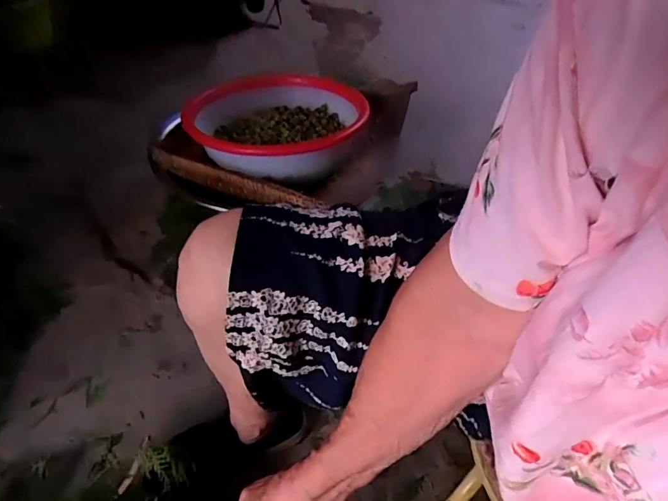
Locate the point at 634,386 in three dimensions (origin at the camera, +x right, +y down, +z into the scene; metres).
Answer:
(0.128, 0.058, 0.193)

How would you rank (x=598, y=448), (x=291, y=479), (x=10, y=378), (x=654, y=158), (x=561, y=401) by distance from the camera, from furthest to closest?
(x=10, y=378) > (x=291, y=479) > (x=598, y=448) > (x=561, y=401) > (x=654, y=158)

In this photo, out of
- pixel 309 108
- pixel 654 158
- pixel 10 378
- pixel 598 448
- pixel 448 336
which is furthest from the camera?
pixel 309 108

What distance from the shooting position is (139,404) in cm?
70.1

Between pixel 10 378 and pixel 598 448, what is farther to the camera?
pixel 10 378

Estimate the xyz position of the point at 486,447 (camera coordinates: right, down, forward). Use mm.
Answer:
(141, 182, 419)

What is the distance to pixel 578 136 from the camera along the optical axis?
0.20 m

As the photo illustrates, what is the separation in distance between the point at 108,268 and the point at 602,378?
865 millimetres

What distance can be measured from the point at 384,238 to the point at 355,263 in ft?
0.11

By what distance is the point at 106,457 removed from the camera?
1.797 ft

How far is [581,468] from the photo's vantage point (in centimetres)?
24.8

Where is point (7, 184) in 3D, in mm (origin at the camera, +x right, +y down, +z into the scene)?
(-907, -184, 1237)

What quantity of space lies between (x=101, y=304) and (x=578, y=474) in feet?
2.61

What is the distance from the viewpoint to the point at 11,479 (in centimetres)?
60.5

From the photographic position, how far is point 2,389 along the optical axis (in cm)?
69.8

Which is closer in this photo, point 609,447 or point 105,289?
point 609,447

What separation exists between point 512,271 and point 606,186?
0.07m

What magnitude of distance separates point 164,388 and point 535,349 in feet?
2.10

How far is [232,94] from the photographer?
0.97 metres

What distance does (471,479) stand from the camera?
44.9 cm

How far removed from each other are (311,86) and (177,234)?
17.35 inches

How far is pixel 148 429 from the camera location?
2.220 ft

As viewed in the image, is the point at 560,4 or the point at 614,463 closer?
the point at 560,4
